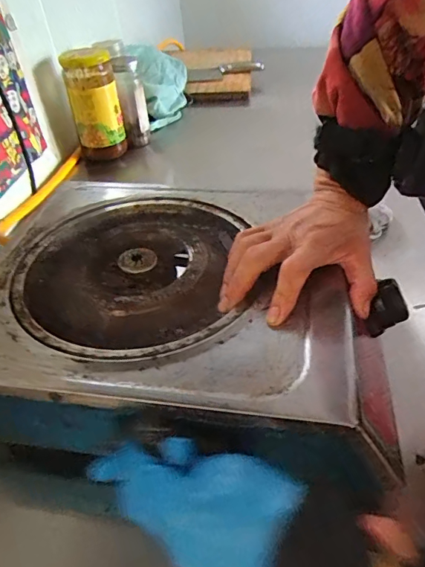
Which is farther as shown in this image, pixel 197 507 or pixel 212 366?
pixel 212 366

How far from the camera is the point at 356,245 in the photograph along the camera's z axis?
0.370m

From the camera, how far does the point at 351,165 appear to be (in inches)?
14.76

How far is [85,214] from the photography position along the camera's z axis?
0.477m

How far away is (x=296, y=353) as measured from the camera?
31.8 centimetres

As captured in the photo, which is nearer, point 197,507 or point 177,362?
point 197,507

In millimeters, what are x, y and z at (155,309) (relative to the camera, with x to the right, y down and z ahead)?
(-46, 21, 363)

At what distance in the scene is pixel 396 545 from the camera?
0.212 metres

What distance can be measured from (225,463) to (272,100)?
1030mm

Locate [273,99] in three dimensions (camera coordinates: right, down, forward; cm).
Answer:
(15.3, -45.9, 111.5)

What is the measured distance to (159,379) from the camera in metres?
0.306

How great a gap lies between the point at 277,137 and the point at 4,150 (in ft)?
2.349

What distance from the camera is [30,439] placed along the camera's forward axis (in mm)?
354

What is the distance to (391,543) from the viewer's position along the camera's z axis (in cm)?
21.3

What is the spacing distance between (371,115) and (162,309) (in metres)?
0.228

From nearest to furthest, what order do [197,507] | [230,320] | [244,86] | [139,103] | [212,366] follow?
[197,507], [212,366], [230,320], [139,103], [244,86]

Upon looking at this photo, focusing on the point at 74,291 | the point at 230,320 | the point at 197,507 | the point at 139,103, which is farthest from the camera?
the point at 139,103

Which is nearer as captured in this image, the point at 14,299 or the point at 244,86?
the point at 14,299

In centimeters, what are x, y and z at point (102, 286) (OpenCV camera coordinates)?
(-9.5, 0.2, 38.9)

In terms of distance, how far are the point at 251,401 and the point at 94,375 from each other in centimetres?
10.9

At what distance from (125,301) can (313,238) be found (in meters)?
0.160

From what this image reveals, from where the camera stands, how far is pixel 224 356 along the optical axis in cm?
32.0

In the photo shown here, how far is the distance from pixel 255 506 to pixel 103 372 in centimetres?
13.4
